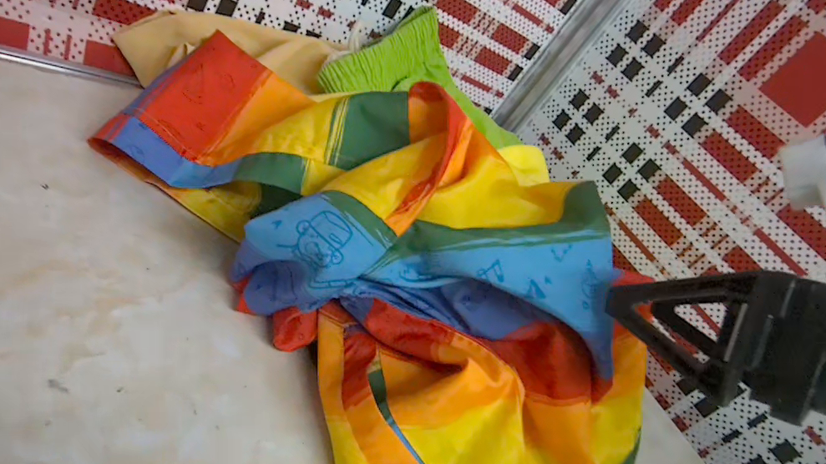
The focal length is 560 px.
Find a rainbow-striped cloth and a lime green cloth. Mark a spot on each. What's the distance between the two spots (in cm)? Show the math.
Rainbow-striped cloth: pixel (419, 254), depth ≈ 35.4 cm
Lime green cloth: pixel (402, 60), depth ≈ 64.9 cm
Difference in the image plane ≈ 23.0 cm
Depth difference = 64.9 - 35.4 = 29.5 cm
Total distance = √(difference in the image plane² + depth difference²) = √(23.0² + 29.5²) = 37.4 cm
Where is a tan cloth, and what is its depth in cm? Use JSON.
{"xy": [158, 39], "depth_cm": 53.7}
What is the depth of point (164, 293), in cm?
37.5
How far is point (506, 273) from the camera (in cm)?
35.1
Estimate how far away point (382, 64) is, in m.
0.60
